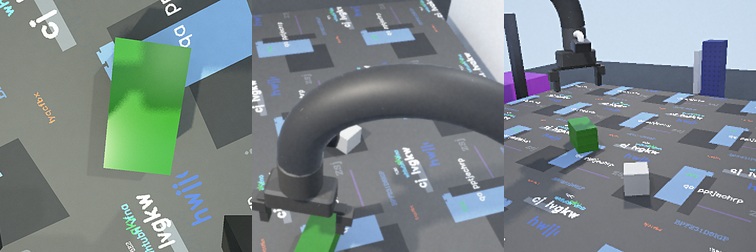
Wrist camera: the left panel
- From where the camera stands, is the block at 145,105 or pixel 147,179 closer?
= block at 145,105
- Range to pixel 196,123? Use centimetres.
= 25.0
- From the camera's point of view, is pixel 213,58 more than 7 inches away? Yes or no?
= Yes.
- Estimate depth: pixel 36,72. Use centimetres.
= 24.7
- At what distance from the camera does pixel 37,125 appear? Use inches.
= 10.3
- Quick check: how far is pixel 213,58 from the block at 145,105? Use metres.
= 0.095
